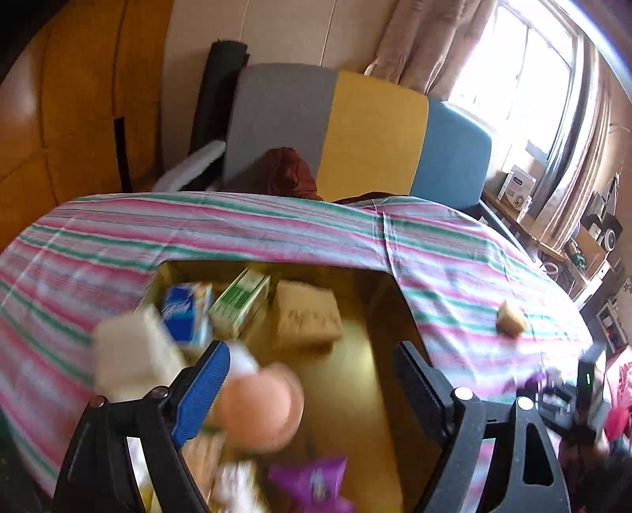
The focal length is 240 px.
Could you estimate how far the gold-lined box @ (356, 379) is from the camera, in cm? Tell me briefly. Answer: In camera coordinates, the gold-lined box @ (356, 379) has a depth of 24 centimeters.
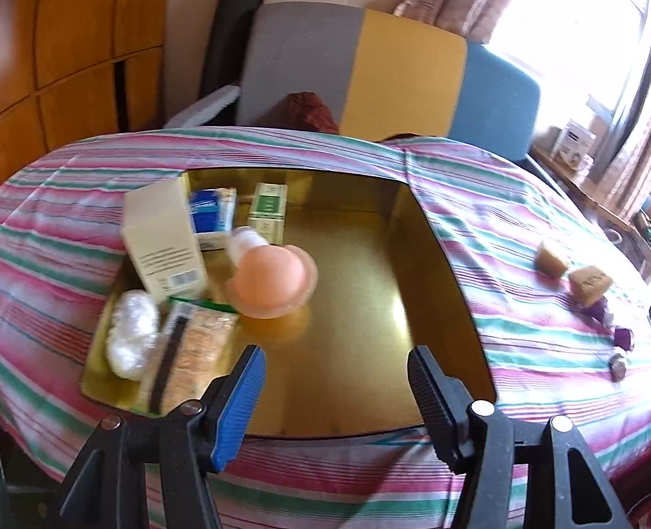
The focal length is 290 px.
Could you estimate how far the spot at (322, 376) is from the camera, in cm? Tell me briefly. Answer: In camera coordinates, the spot at (322, 376) has a depth of 22 centimeters.
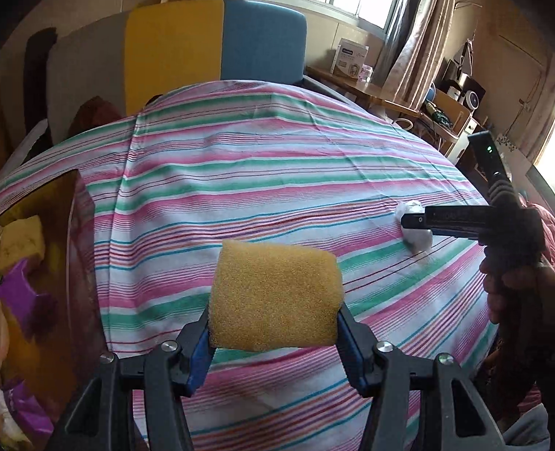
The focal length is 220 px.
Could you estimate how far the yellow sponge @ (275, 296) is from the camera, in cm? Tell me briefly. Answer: In camera coordinates, the yellow sponge @ (275, 296) has a depth of 10 centimeters.
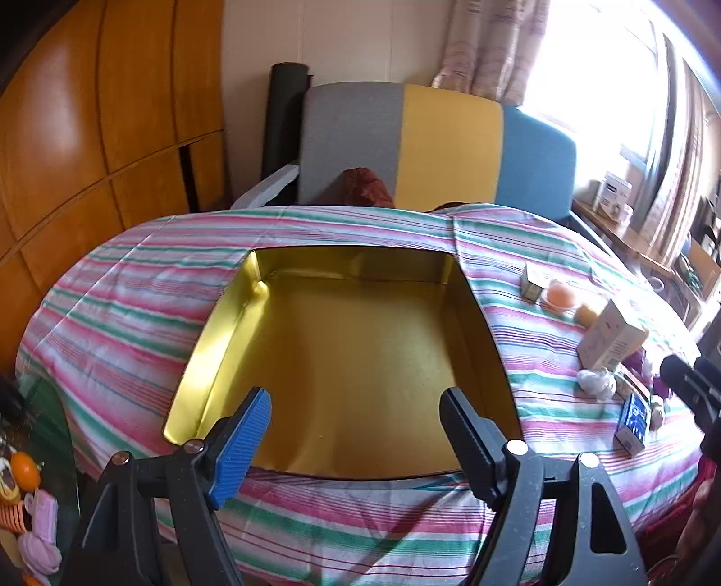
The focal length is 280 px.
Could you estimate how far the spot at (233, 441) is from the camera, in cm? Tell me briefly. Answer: In camera coordinates, the spot at (233, 441) has a depth of 7 centimeters.
